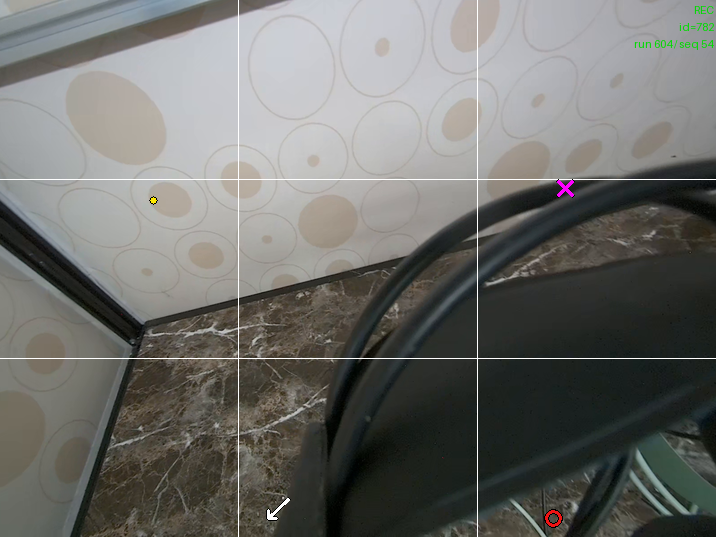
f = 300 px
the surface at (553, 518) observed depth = 13 inches
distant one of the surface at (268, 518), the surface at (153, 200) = The surface at (153, 200)
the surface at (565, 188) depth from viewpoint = 3 inches
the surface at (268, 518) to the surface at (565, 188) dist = 17 inches
